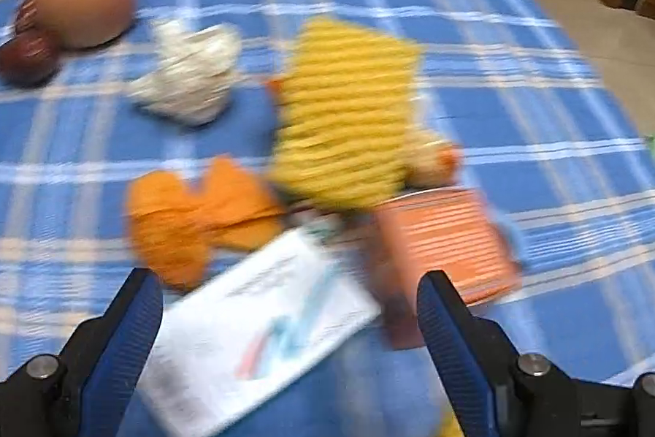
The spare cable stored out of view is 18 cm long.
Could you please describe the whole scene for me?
A cluster of items lies on a blue plaid cloth, including a ridged yellow sheet, an orange box, a white package and a crumpled white item. There is also a bunched orange item, and some round brownish objects sit at the upper left. Two dark gripper fingers reach in from the bottom of the view.
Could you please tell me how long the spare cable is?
The spare cable is 18 cm long.
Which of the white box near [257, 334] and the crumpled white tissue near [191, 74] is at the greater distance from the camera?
the crumpled white tissue
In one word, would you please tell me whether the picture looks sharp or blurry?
Blurry
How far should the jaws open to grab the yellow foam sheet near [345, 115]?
around 5.5 cm
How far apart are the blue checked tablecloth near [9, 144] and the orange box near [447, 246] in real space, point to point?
around 23.6 cm
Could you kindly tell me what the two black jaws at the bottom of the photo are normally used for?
They are normally used for grasping and holding objects.
